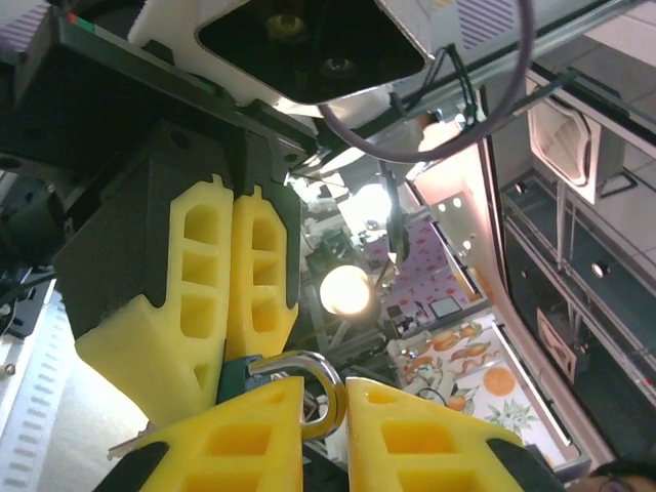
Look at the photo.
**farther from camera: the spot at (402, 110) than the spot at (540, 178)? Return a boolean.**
false

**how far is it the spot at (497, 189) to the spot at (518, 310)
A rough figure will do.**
Approximately 161 cm.

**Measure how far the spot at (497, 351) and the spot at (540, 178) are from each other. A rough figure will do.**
About 224 cm.

